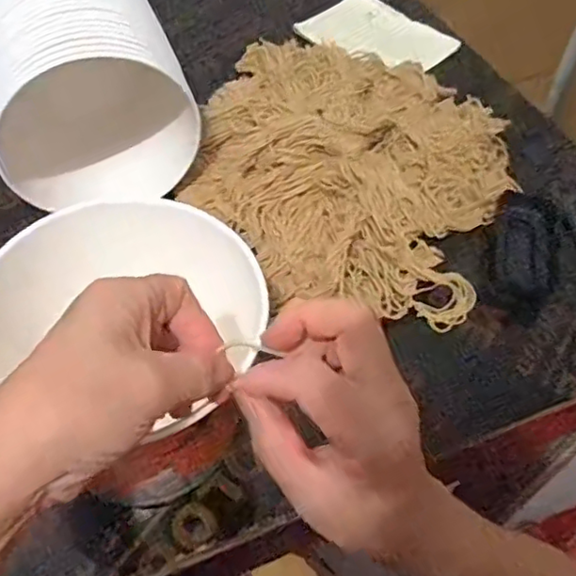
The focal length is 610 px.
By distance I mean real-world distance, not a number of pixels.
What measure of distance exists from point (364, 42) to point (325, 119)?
0.782ft

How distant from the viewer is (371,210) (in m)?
0.522

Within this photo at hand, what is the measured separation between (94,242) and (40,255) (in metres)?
0.032

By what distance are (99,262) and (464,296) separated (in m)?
0.299

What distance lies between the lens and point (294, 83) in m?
0.630

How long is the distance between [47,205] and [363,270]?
268 millimetres

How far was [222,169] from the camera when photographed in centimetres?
55.9

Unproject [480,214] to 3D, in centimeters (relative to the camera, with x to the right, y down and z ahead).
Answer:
(16.9, -7.0, 55.7)

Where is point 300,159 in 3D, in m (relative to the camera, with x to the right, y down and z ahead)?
(0.008, -0.118, 0.542)

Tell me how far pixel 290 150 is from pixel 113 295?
0.335m

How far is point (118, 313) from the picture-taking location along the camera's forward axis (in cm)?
24.3

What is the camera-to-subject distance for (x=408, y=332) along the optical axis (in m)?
0.502

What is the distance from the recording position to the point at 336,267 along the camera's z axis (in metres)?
0.493

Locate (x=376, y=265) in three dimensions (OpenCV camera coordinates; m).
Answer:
(0.069, -0.021, 0.508)

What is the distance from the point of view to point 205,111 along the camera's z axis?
627mm

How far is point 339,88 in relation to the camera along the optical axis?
0.632 meters

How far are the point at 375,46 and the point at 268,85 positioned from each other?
0.181 metres

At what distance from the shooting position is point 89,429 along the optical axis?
0.744ft
